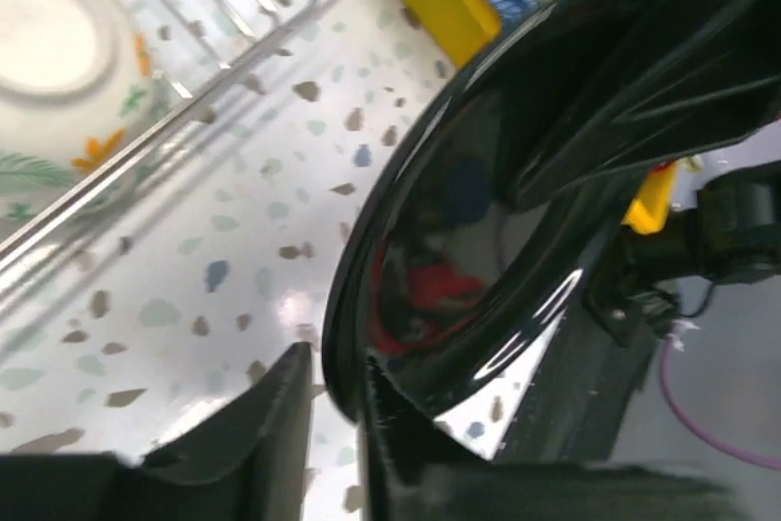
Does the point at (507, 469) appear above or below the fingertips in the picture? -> The point at (507, 469) appears below the fingertips in the picture.
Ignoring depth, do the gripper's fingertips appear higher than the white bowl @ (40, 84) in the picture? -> No.
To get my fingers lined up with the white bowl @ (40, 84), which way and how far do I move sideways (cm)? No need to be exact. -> The off-center distance of the white bowl @ (40, 84) from the gripper centerline is 11 centimetres left.
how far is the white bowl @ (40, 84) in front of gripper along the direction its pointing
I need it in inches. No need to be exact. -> The gripper's remaining advance to be level with the white bowl @ (40, 84) is 4 inches.
